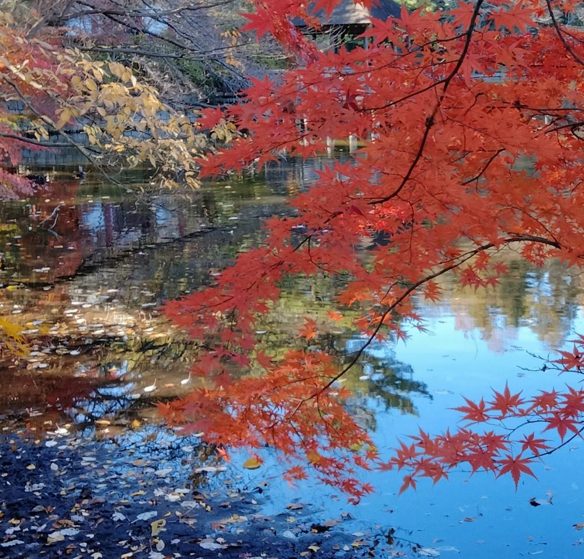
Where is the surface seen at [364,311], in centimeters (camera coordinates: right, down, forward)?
(73, 32, 689)

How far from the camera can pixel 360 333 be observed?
6328 millimetres

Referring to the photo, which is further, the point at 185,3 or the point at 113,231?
the point at 113,231

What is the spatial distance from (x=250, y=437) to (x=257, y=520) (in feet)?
1.84

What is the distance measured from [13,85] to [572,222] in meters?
2.99

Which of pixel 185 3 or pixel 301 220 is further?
pixel 185 3

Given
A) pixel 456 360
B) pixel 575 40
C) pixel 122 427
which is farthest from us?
pixel 456 360

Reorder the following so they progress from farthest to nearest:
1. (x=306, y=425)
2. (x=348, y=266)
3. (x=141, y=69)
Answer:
(x=141, y=69)
(x=306, y=425)
(x=348, y=266)

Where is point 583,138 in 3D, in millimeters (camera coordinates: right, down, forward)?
(1372, -662, 3221)

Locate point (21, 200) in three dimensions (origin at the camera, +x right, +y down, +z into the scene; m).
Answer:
(-5.93, -1.74, 15.00)

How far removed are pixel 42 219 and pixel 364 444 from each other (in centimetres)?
995

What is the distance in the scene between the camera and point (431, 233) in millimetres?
2926

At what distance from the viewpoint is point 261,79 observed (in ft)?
29.7

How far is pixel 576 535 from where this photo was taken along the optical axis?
342 cm

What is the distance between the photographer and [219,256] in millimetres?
9469

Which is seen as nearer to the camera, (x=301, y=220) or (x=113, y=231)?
(x=301, y=220)

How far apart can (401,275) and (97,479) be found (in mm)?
2143

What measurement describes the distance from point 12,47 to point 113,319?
3.20 metres

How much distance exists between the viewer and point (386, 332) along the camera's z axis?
252 inches

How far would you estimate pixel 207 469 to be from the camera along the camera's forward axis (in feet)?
13.6

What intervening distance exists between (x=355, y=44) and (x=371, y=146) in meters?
20.5

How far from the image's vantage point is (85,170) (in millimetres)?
20109

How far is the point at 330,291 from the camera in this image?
25.4ft
